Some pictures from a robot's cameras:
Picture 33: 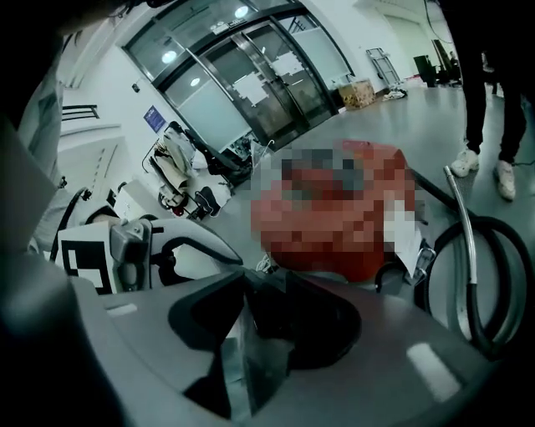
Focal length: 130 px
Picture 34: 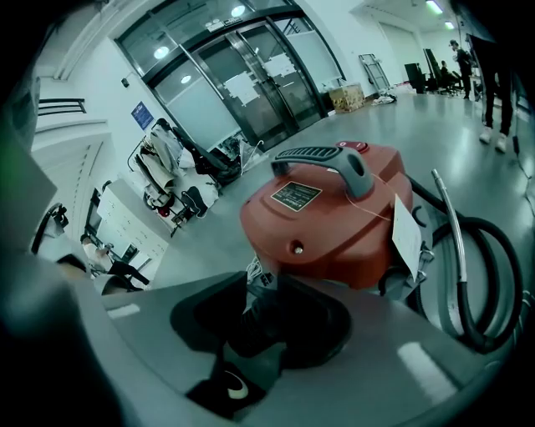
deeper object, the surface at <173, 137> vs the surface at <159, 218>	The surface at <159, 218>.
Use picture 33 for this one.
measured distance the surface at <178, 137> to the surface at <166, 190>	0.90 m.
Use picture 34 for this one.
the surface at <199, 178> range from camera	1.94 m.
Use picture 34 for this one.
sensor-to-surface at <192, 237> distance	1.56 m.
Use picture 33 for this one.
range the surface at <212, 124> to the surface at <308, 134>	1.90 m.
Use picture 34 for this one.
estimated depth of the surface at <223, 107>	1.93 m.
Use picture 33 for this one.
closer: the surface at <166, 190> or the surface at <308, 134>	The surface at <166, 190>.
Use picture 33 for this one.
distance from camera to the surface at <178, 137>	1.61 m.
